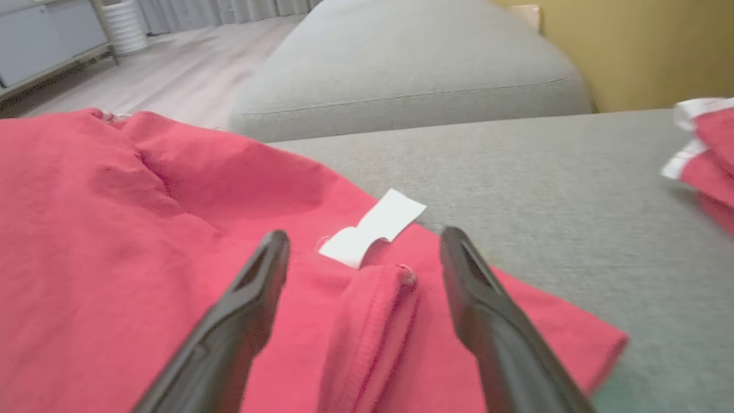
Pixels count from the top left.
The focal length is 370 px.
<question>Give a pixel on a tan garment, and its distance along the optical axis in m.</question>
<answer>I can't answer that: there isn't a tan garment in the photo.</answer>
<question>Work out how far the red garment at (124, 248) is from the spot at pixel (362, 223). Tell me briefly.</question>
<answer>~0.119 metres</answer>
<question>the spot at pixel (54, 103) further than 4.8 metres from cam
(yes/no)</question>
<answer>no</answer>
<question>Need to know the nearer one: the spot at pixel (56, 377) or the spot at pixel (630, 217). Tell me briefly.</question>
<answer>The spot at pixel (56, 377), it seems.</answer>
